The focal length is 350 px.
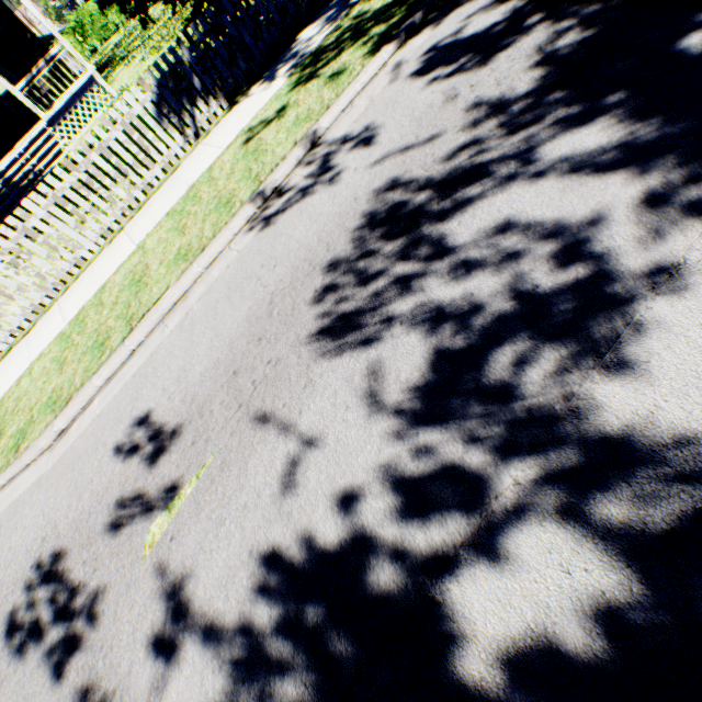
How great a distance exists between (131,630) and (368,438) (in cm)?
242

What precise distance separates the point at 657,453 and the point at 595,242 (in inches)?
56.1

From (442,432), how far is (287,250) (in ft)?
9.16

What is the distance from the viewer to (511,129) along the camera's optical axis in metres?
3.28

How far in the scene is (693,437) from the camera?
1.75 m

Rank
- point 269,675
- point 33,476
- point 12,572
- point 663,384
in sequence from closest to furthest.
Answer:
point 663,384, point 269,675, point 12,572, point 33,476

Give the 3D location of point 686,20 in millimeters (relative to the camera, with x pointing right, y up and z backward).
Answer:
(2791, 2755, -2924)

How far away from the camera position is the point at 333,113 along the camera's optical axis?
16.0 ft

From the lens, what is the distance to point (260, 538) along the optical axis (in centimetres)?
259

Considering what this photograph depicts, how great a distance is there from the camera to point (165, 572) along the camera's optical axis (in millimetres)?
2848

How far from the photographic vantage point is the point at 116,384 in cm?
450

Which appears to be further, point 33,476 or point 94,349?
point 94,349

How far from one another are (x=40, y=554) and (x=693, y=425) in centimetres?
559

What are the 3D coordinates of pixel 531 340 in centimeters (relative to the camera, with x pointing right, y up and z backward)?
(119, 7, -232)

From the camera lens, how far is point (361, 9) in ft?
20.0

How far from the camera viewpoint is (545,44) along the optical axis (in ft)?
11.8

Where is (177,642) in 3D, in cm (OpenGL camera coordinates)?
(-125, -210, -253)

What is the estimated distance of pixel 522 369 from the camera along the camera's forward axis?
2270 millimetres

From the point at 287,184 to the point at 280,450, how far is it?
363 centimetres

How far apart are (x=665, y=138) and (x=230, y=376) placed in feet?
13.3

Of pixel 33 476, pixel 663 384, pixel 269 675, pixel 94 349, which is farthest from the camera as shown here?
pixel 94 349

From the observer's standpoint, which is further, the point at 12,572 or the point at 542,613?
the point at 12,572

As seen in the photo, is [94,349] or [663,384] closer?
[663,384]
